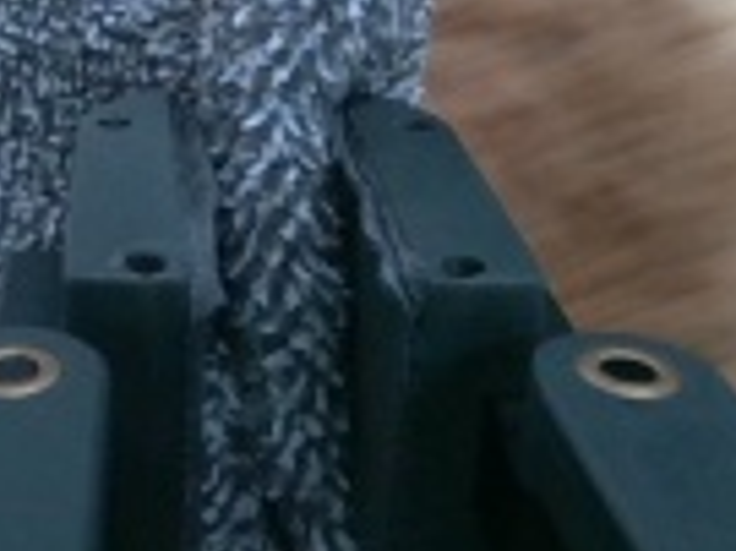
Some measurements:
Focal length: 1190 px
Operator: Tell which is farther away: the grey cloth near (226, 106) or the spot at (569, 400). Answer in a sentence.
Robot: It would be the grey cloth near (226, 106).
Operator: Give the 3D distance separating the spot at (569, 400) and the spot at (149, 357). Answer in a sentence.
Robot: I get 3 centimeters.
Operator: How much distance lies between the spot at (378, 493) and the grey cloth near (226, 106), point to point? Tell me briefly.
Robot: ~4 centimeters
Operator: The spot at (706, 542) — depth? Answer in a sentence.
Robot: I'd estimate 6 centimeters.
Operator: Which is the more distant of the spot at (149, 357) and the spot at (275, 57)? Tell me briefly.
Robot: Looks like the spot at (275, 57).
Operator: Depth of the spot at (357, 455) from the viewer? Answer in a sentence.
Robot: It's roughly 10 centimeters from the lens.
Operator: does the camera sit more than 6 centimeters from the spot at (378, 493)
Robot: Yes
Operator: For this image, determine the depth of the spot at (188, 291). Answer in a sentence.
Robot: The spot at (188, 291) sits about 8 centimeters away.
